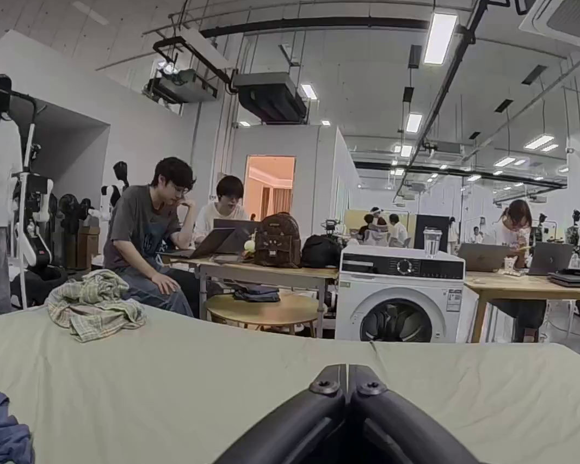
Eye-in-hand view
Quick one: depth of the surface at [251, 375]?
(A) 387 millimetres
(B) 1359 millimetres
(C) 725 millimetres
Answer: C
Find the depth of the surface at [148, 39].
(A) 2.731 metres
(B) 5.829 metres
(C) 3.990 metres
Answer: B
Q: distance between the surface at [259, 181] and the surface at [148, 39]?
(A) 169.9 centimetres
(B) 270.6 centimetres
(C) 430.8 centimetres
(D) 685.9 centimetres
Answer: C
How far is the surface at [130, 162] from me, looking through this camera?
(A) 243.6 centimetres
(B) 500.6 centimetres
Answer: B
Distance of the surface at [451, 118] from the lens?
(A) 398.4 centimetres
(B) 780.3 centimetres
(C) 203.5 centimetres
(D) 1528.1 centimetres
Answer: B
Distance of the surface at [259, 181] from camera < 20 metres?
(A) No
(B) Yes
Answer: B
